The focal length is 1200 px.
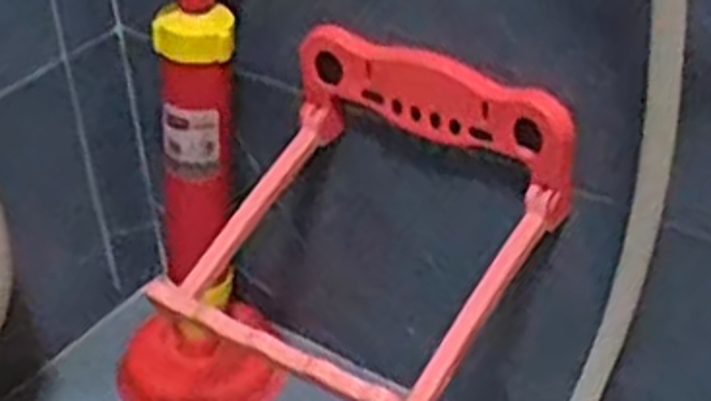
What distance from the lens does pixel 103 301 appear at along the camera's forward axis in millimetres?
1125

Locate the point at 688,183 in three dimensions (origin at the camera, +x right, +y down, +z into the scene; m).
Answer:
(0.214, -0.011, 0.763)

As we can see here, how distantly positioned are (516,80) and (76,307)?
487 mm

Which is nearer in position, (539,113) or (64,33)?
(539,113)

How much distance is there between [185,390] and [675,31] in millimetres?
566

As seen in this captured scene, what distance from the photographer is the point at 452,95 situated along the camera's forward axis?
2.751 feet

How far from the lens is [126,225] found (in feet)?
3.713

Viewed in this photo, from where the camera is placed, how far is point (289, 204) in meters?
1.039

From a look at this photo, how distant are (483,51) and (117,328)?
464 millimetres

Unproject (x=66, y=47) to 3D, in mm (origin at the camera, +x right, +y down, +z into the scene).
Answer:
(-245, -130, 1032)

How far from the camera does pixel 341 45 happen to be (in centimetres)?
87.9

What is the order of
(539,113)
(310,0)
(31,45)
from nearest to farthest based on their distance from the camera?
1. (539,113)
2. (310,0)
3. (31,45)

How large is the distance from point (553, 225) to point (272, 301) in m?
0.358

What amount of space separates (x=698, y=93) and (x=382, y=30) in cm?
24.8

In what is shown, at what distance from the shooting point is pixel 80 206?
1.084 meters

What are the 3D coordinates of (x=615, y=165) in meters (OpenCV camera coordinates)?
(0.175, -0.024, 0.801)

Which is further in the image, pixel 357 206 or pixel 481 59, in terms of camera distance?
pixel 357 206

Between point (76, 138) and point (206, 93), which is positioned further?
point (76, 138)

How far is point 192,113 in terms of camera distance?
0.926 meters

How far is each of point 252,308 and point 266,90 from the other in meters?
0.229

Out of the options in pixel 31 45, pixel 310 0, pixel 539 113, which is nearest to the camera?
pixel 539 113

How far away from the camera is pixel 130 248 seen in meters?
1.139

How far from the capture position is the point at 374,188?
96.4 centimetres
